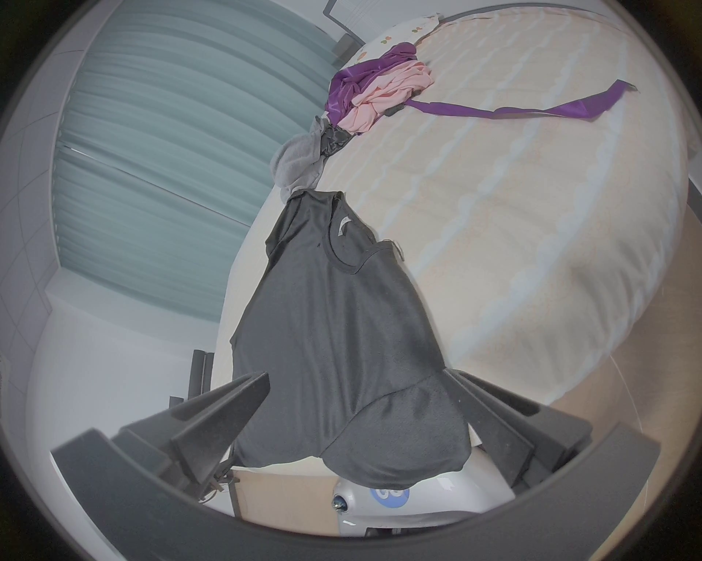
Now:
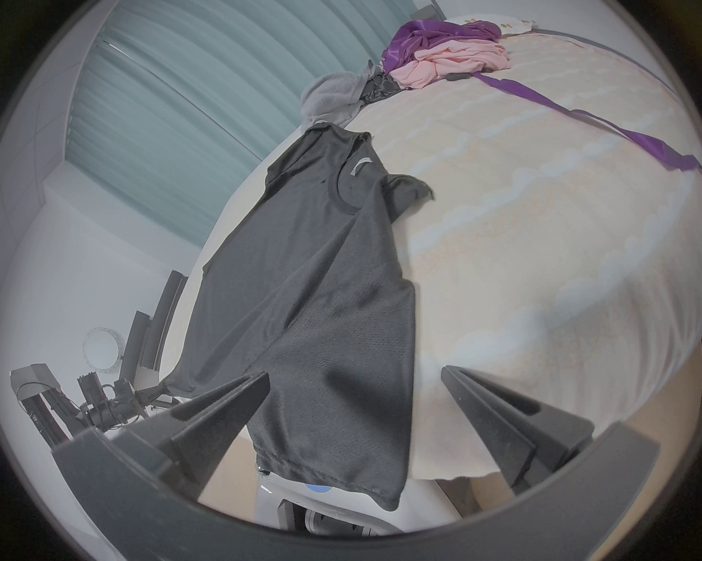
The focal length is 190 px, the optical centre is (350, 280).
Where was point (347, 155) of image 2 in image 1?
[330, 216]
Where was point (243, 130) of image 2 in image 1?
[223, 204]
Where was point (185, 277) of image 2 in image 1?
[210, 353]
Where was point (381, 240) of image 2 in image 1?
[381, 286]
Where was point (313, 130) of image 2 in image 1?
[293, 199]
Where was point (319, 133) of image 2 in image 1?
[299, 199]
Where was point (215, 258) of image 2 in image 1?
[240, 330]
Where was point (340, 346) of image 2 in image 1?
[377, 370]
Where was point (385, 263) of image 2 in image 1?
[389, 303]
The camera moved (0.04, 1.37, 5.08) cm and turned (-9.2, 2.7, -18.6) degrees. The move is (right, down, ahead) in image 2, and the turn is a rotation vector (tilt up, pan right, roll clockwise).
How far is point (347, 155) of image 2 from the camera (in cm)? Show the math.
Same point in image 1: (330, 216)
Lens distortion: too large to triangulate
Estimated depth ~ 24.4 cm
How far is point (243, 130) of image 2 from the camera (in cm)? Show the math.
Same point in image 1: (223, 204)
Lens distortion: too large to triangulate
Estimated depth ~ 115.4 cm
